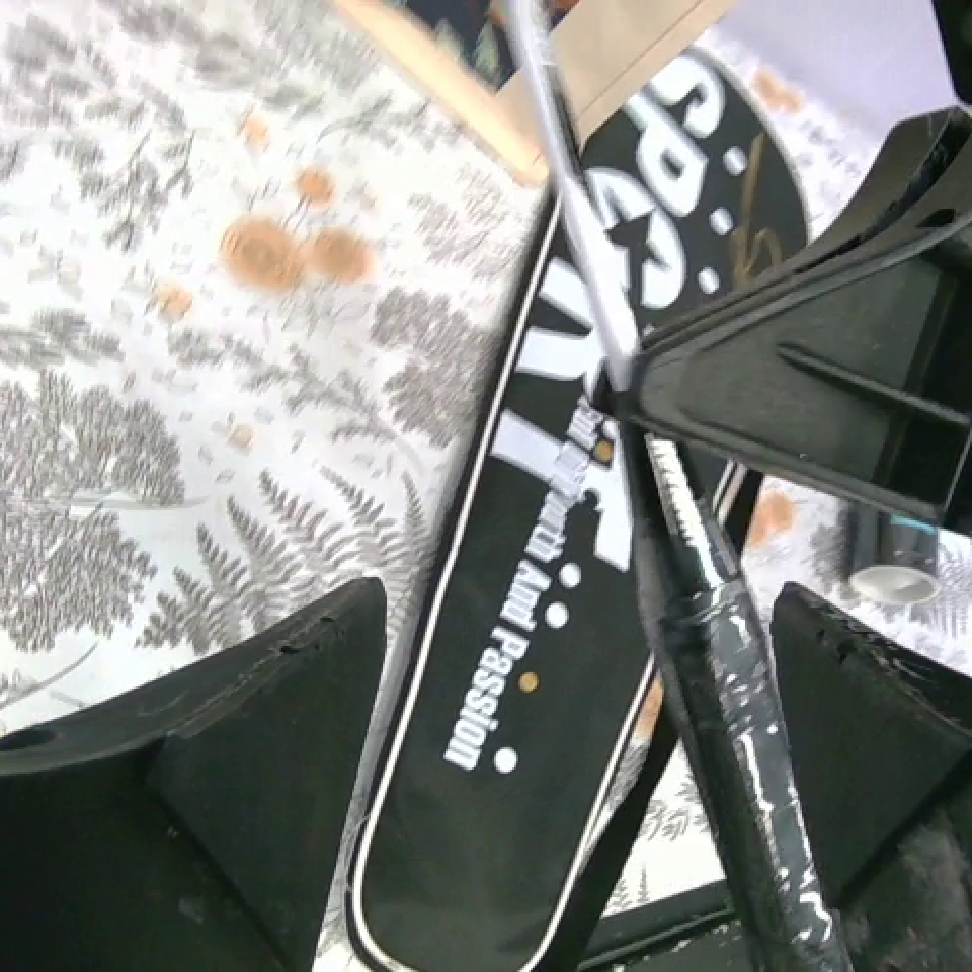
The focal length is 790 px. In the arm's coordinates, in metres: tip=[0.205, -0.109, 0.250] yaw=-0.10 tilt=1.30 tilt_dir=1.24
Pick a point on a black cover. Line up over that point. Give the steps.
Black cover: at (484, 811)
Where the gripper would land: (208, 690)
Error right in the image ≈ 0.122 m
Error up in the image ≈ -0.047 m
Image right, in the arm's axes = (cos(yaw), sin(yaw)) = (cos(-0.10), sin(-0.10)) = (0.995, -0.100)
Image up, in the arm's axes = (-sin(yaw), cos(yaw)) = (0.100, 0.995)
Move = error right × image right + error up × image up = 0.122 × (0.995, -0.100) + (-0.047) × (0.100, 0.995) = (0.117, -0.059) m
Goal = tip + move = (0.205, -0.109) + (0.117, -0.059) = (0.322, -0.168) m
Length of the move = √(0.117² + (-0.059)²) = 0.131 m
Lined up before moving (within 0.02 m)? 0.131 ≥ 0.02, so no
